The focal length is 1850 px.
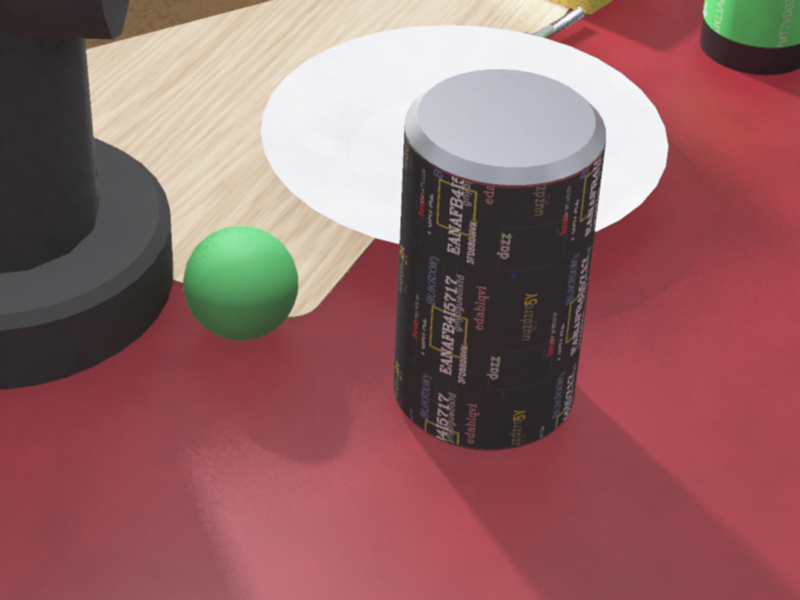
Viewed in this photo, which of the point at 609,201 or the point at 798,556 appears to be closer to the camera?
the point at 798,556

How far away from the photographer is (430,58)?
833 millimetres

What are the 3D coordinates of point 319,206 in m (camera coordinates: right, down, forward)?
(-0.032, -0.037, 0.733)

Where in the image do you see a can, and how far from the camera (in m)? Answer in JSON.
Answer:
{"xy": [495, 255], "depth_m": 0.594}

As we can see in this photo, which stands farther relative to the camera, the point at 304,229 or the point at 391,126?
the point at 391,126

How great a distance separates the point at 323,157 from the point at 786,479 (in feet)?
0.80

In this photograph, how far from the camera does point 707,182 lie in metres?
0.79

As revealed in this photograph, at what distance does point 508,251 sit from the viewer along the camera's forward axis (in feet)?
1.94

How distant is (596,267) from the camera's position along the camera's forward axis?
73.8cm

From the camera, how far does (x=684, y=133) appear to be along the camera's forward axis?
81.6cm

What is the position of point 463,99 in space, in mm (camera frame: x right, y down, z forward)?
(21, -66, 606)

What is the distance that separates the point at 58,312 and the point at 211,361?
0.06 metres

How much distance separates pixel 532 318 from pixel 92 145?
18.1 centimetres

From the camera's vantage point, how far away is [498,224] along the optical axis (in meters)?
0.59

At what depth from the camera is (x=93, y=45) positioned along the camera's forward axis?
0.85 metres

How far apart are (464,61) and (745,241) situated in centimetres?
16.0

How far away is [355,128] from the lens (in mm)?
800

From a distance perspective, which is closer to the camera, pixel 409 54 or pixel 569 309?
pixel 569 309
